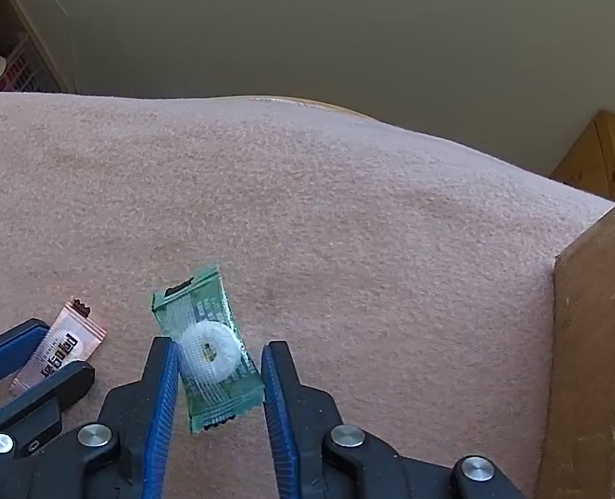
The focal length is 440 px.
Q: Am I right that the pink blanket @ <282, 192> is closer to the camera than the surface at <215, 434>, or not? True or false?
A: false
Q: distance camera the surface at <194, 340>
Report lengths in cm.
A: It's about 12.3 centimeters away.
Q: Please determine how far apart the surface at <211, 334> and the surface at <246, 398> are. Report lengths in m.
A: ~0.021 meters
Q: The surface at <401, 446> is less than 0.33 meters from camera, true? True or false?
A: true
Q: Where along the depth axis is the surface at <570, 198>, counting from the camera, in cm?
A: Maybe 18.2 centimeters.
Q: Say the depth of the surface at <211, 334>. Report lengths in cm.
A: Somewhere near 12.3 centimeters.
